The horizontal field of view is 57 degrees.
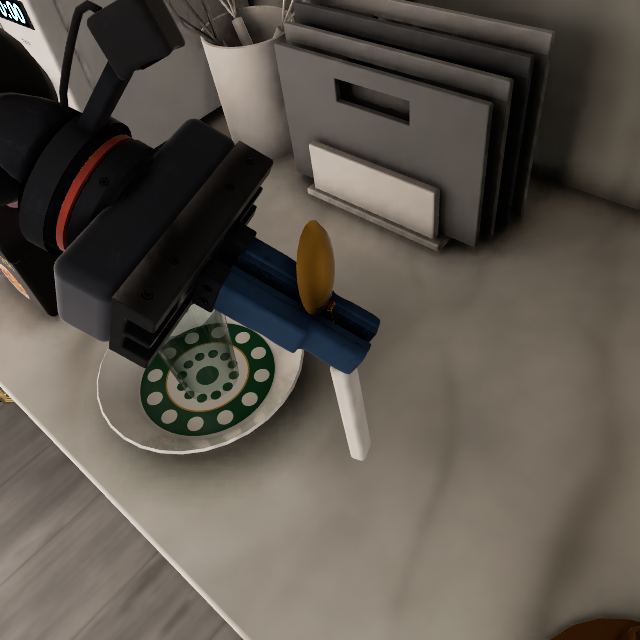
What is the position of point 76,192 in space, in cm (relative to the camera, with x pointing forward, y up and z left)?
(24.8, 5.4, 10.2)

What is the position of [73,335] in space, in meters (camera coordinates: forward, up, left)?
(0.651, -0.017, 0.272)

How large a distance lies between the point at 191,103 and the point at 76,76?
18.3 centimetres

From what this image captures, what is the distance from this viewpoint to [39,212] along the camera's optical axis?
0.817 ft

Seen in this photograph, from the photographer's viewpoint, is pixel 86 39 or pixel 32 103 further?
pixel 86 39

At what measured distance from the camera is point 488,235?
2.151 ft

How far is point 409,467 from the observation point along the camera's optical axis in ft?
1.64

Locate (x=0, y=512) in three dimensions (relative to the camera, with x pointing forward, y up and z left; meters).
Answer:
(1.524, -0.497, 0.825)

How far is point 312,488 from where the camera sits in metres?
0.50

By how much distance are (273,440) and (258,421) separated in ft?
0.11

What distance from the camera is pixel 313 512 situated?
0.49m

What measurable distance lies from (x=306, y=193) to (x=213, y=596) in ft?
1.62

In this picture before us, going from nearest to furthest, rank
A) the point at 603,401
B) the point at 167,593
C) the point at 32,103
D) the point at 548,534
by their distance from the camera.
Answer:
the point at 32,103, the point at 548,534, the point at 603,401, the point at 167,593

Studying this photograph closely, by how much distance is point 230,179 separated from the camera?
27.9 cm

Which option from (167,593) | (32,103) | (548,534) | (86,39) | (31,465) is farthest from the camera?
(31,465)

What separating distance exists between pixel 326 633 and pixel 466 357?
0.27m

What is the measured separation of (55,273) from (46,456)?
157.6 centimetres

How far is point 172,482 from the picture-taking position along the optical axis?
519 mm

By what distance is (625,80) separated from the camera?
0.59 metres

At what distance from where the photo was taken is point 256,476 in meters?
0.51

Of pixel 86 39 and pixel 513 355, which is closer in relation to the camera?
pixel 513 355

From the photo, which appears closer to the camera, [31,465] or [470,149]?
[470,149]

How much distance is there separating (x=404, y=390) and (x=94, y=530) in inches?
47.20
